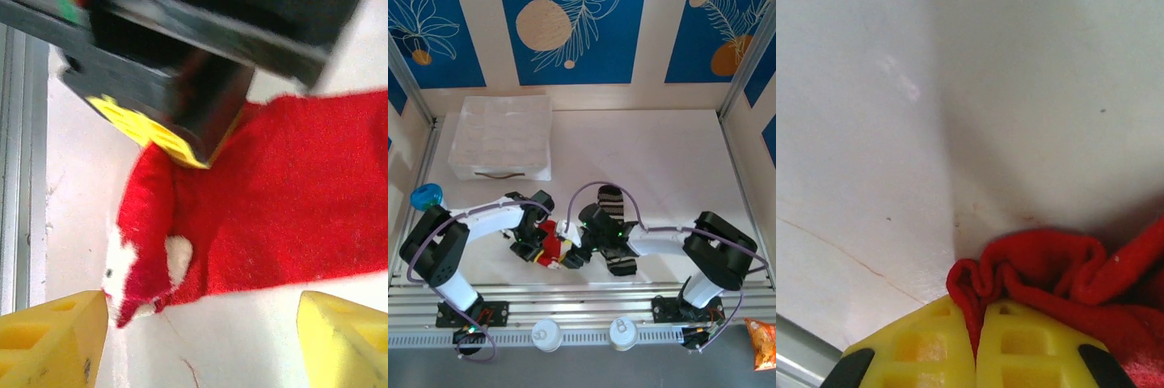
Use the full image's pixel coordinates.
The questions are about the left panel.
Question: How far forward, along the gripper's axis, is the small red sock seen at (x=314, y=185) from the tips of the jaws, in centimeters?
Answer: 6.5 centimeters

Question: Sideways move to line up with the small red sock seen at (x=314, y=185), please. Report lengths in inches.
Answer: right by 2.0 inches

